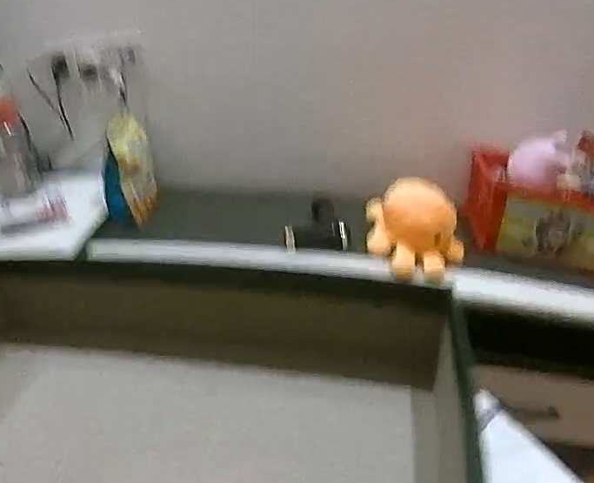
the surface at (235, 44) distance from lens (centimetres): 112
the surface at (437, 33) distance from lens (centimetres): 107
the surface at (149, 144) distance from lens (centimetres): 125
